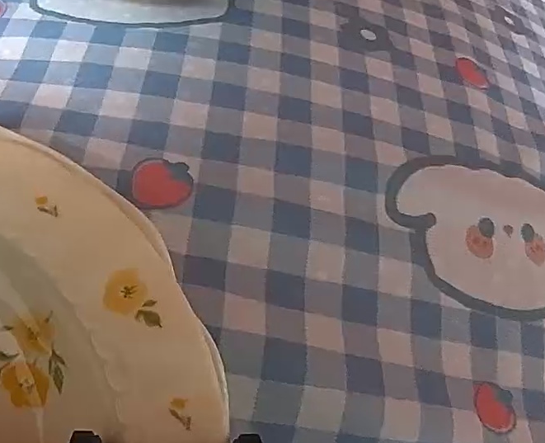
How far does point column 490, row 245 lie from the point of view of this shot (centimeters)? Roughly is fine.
Approximately 22 centimeters.
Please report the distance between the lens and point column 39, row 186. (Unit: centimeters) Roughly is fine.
Approximately 12 centimeters.
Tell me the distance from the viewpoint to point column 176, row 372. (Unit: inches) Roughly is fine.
Approximately 4 inches.
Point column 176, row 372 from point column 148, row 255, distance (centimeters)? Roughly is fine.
Approximately 3 centimeters.
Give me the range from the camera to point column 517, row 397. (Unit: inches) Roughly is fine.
Approximately 7 inches.
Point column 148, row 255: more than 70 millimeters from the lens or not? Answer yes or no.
Yes.
